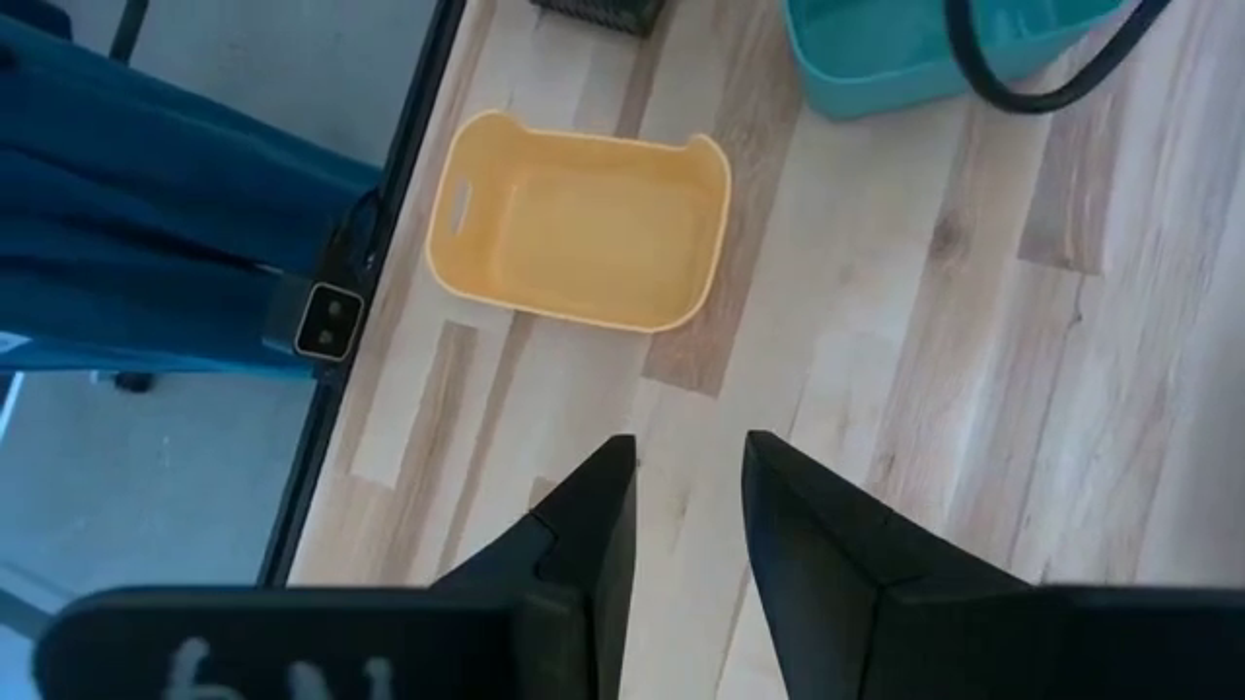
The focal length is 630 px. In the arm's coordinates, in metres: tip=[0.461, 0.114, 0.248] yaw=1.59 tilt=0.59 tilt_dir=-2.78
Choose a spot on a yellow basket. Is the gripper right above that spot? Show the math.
Yellow basket: pixel (576, 232)
Going straight down, the gripper lands at: (748, 471)
Offset right in the image ≈ -0.099 m
Offset up in the image ≈ 0.143 m
Image right, in the arm's axes = (cos(yaw), sin(yaw)) = (cos(1.59), sin(1.59)) = (-0.019, 1.000)
Image up, in the arm's axes = (-sin(yaw), cos(yaw)) = (-1.000, -0.019)
Move = offset right × image right + offset up × image up = -0.099 × (-0.019, 1.000) + 0.143 × (-1.000, -0.019) = (-0.141, -0.102) m
Goal = tip + move = (0.461, 0.114) + (-0.141, -0.102) = (0.320, 0.012) m
Distance to move = √((-0.141)² + (-0.102)²) = 0.174 m
Lined up (within 0.02 m)? 0.174 ≥ 0.02, so no
